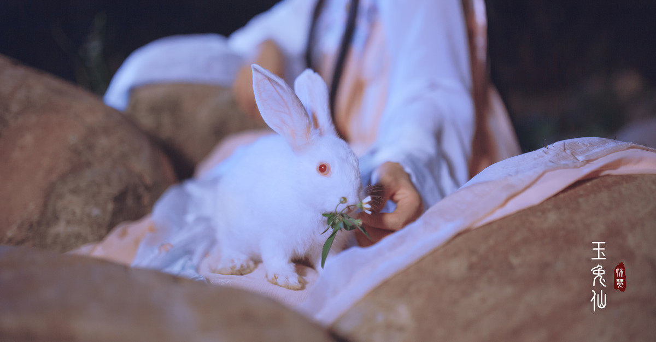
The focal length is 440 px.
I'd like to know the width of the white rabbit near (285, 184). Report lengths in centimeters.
About 15.2 cm across.
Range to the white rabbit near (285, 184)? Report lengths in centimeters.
It's 49.1 cm away.
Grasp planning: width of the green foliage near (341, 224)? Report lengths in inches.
Something like 2.2 in.
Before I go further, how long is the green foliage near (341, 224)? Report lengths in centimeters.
Estimated 9.0 cm.
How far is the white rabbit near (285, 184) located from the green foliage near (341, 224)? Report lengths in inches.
Estimated: 3.0 in.
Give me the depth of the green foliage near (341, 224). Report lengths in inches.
That's 18.7 in.
